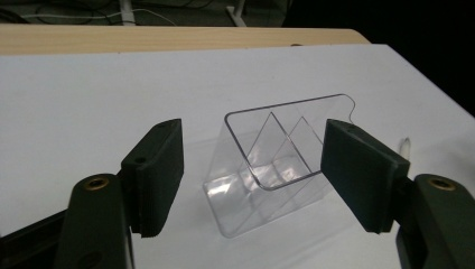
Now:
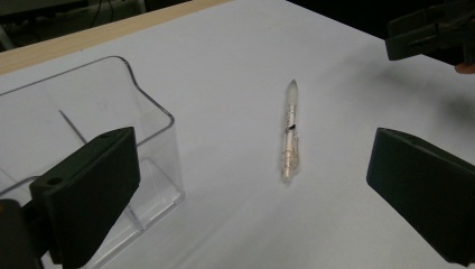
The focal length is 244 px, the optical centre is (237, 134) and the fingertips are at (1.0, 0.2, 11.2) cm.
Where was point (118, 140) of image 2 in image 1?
[399, 174]
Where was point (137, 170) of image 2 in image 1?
[385, 178]
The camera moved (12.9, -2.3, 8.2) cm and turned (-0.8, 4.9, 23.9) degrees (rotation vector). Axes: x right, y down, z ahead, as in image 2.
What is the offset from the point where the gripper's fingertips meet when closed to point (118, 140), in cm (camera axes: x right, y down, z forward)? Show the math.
Match in image 1: (399, 174)
Lens distortion: small
With the camera's turn undone = (399, 174) rotated by (0.8, -4.9, -23.9) degrees = (372, 107)
Shift in x = 372 - 118 = 254 px
Pixels from centre = 372 - 237 = 135 px
Depth = (focal length * move right - pixels from centre * move ahead) / shift = (244 * 12.9 - 135 * 8.2) / 254 = (3147.6 - 1107) / 254 = 2040.6 / 254 = 8.0 cm
Right of the camera = (x - centre x) * depth / focal length = (118 - 237) * 8.0 / 244 = -3.9 cm
Down from the camera = (y - centre y) * depth / focal length = (140 - 134) * 8.0 / 244 = 0.2 cm
Offset = (right, down, depth) - fingertips = (-3.9, 0.2, 8.0) - (1.0, 0.2, 11.2) = (-4.9, 0.0, -3.2) cm
Would the fingertips close on that exact spot? maybe
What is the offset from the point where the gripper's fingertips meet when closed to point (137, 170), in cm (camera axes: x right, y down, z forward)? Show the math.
Match in image 1: (385, 178)
Lens distortion: small
With the camera's turn undone = (385, 178) rotated by (0.8, -4.9, -23.9) degrees = (362, 116)
Shift in x = 362 - 137 = 225 px
Pixels from centre = 362 - 237 = 125 px
Depth = (focal length * move right - pixels from centre * move ahead) / shift = (244 * 12.9 - 125 * 8.2) / 225 = (3147.6 - 1025) / 225 = 2122.6 / 225 = 9.4 cm
Right of the camera = (x - centre x) * depth / focal length = (137 - 237) * 9.4 / 244 = -3.9 cm
Down from the camera = (y - centre y) * depth / focal length = (170 - 134) * 9.4 / 244 = 1.4 cm
Offset = (right, down, depth) - fingertips = (-3.9, 1.4, 9.4) - (1.0, 0.2, 11.2) = (-4.9, 1.2, -1.8) cm
Would the fingertips close on that exact spot? maybe
